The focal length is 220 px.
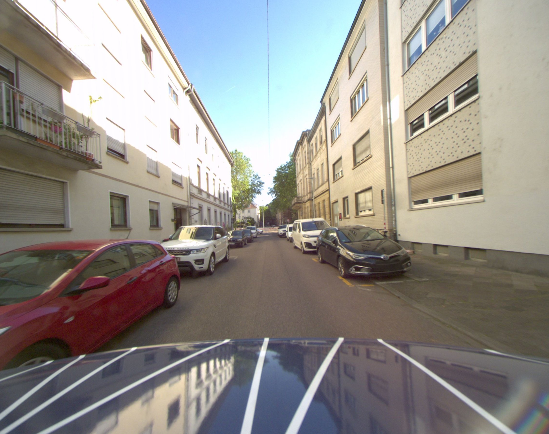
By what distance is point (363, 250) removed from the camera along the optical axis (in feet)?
20.2

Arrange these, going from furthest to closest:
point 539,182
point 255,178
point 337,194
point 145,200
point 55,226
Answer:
point 255,178 → point 337,194 → point 145,200 → point 55,226 → point 539,182

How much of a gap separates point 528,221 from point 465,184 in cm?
201

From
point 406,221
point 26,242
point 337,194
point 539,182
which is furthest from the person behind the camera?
point 337,194

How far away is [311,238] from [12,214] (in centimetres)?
1059

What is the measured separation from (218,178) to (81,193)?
20.5 metres

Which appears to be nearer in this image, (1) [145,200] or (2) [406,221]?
(2) [406,221]

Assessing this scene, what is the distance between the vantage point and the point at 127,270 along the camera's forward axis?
332 centimetres

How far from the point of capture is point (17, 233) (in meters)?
5.26

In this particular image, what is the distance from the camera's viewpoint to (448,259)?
301 inches

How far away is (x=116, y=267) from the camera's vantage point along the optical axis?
10.2 feet

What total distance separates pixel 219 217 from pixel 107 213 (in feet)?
61.0

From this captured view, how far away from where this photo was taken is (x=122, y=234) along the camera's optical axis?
893cm

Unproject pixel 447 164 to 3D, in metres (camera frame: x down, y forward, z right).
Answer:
(-1.69, 7.43, 5.58)

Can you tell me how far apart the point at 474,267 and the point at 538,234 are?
6.38ft

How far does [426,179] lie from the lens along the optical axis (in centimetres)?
856

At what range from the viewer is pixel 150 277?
12.2 ft

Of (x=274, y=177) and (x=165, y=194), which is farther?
(x=274, y=177)

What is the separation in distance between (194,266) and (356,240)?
5316 mm

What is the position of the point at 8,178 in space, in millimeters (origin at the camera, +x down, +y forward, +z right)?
(-926, 5166, -6480)

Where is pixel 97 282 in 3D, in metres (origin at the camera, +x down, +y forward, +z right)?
(0.85, 2.74, -2.31)

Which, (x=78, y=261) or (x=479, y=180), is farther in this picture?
(x=479, y=180)

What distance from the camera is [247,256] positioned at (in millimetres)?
12912
